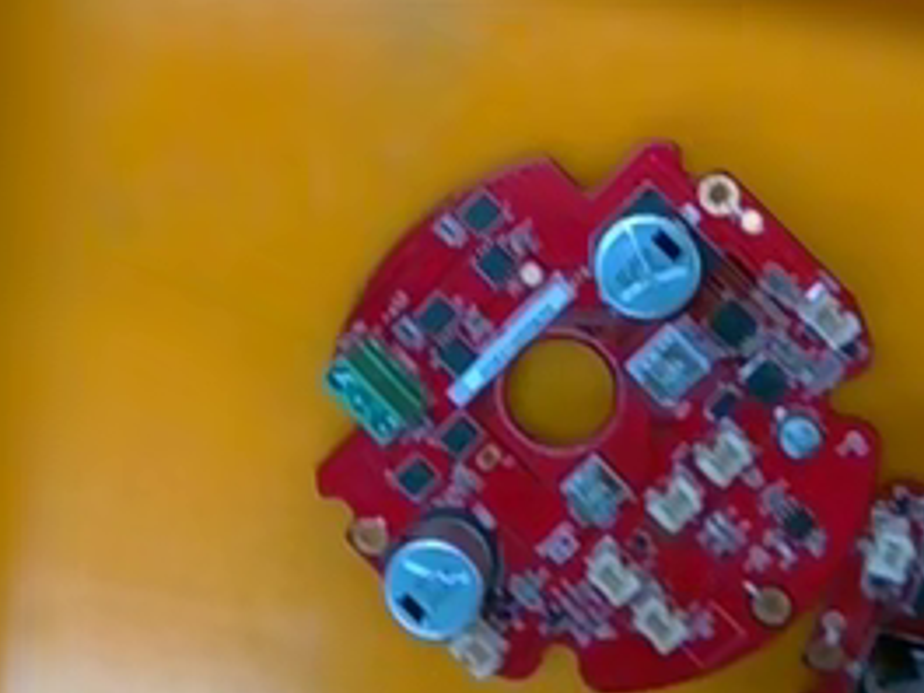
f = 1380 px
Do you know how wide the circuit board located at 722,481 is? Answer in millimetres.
90 millimetres
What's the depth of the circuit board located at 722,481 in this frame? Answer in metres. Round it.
0.22 metres
